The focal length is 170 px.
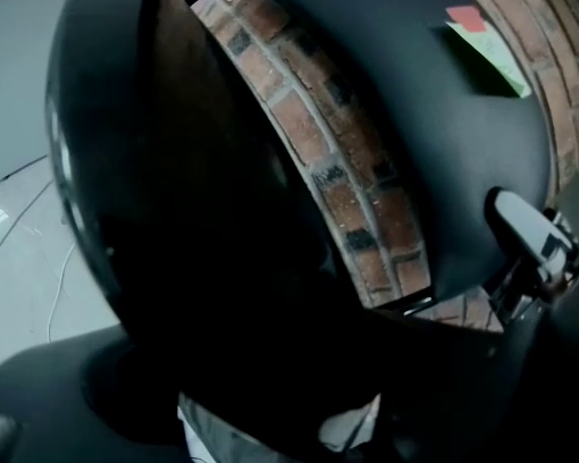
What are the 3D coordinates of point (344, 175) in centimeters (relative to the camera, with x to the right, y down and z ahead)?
(7.7, -7.7, 22.8)

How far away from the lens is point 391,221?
23.3 centimetres

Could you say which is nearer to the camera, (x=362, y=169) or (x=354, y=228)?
(x=362, y=169)

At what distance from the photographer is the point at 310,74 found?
17.4 cm

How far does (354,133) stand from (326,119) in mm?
40

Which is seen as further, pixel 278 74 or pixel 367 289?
pixel 367 289

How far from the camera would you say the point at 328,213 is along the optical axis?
0.880ft

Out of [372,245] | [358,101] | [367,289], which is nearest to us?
[358,101]

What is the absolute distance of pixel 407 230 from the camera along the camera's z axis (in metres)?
0.228

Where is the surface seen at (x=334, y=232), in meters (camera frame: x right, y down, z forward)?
(0.074, 0.001, 0.281)

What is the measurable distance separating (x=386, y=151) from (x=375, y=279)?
0.707 feet

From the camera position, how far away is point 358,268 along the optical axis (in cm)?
29.8

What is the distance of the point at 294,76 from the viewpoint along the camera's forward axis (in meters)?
0.182

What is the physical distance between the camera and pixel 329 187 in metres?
0.246

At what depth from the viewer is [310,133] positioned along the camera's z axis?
217 mm

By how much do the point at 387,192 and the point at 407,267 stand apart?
0.132m

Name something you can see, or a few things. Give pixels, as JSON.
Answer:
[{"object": "backrest", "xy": [416, 109]}, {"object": "dark seat", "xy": [201, 188]}]

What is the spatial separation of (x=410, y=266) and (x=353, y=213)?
13.1 centimetres
